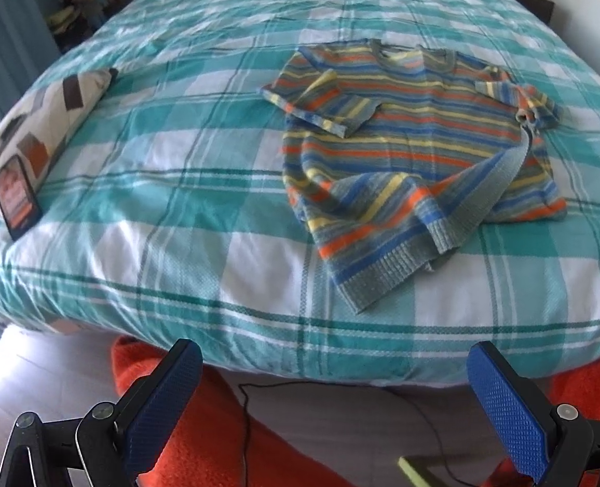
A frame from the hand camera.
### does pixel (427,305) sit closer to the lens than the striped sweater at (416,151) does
yep

